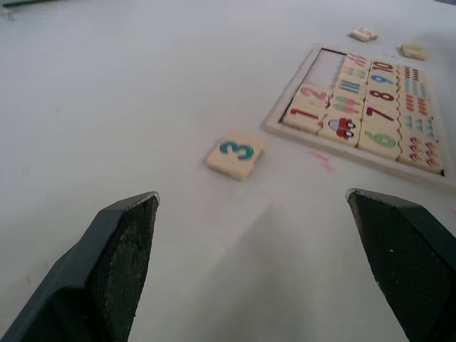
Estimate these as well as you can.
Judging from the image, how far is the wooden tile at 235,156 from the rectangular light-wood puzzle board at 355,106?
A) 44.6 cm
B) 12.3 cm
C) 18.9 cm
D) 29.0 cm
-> B
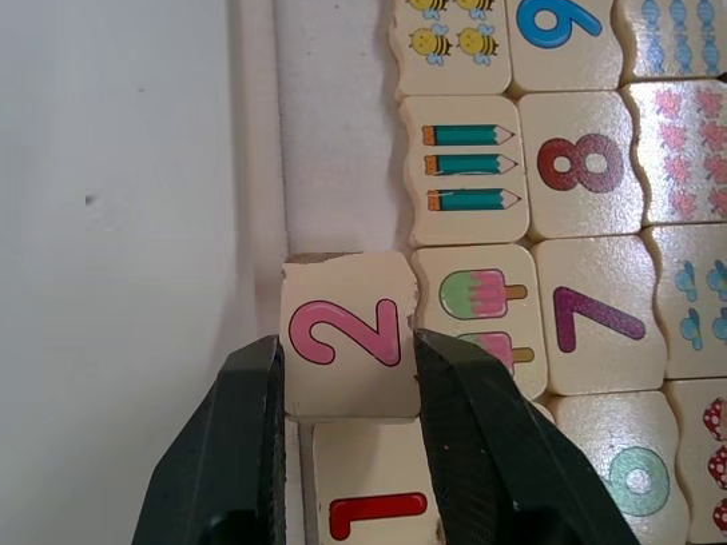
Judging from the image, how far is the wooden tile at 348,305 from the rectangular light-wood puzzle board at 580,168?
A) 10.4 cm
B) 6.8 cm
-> B
